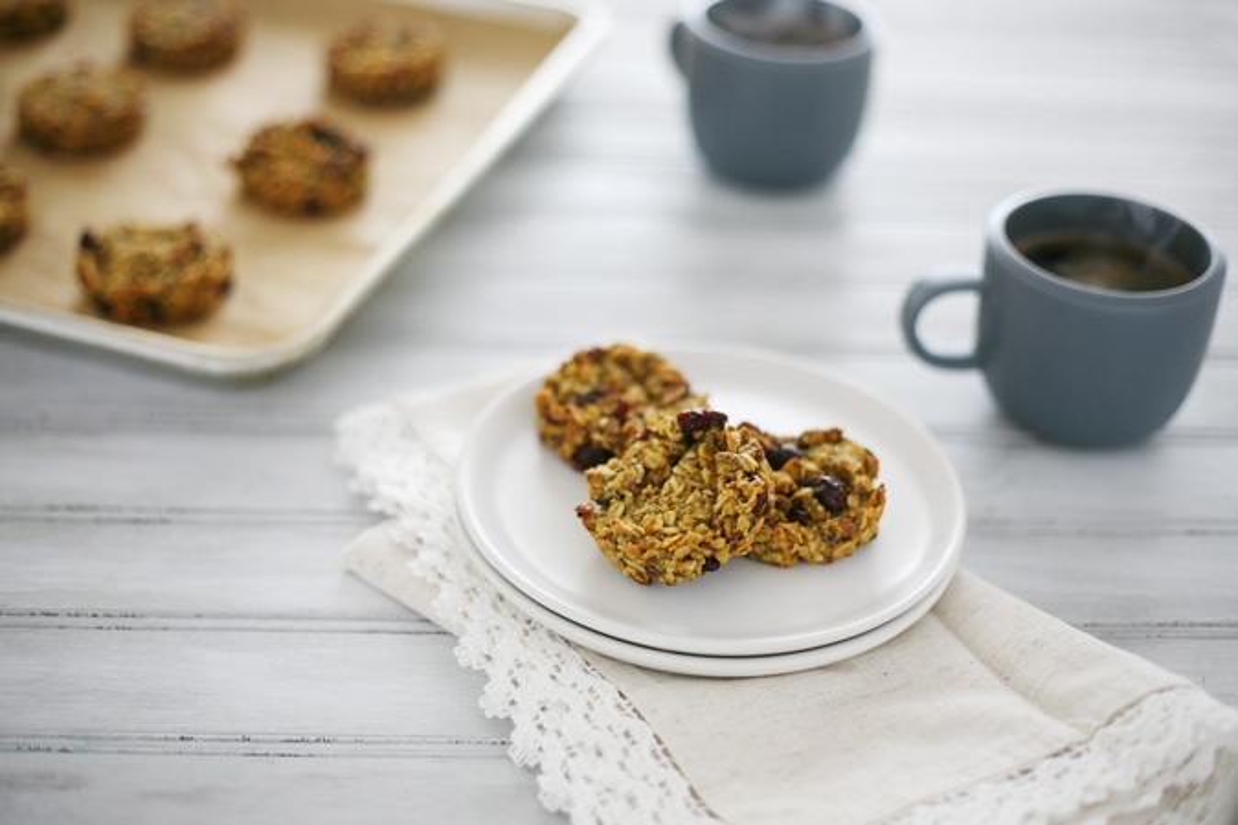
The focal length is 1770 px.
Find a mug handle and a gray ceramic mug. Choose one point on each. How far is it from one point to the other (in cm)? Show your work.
Mug handle: at (922, 302), depth: about 68.5 cm
Gray ceramic mug: at (1086, 324), depth: about 64.3 cm
Difference in the image plane: about 5.3 cm
Depth difference = 68.5 - 64.3 = 4.2 cm
Straight-line distance = sqrt(difference in the image plane^2 + depth difference^2) = sqrt(5.3^2 + 4.2^2) = 6.8 cm
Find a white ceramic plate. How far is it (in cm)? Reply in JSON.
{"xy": [744, 588], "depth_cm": 57.7}
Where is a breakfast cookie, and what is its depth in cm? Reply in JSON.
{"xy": [680, 498], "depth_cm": 57.4}
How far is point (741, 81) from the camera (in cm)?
82.1
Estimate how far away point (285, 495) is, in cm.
65.5
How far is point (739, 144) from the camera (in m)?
0.850
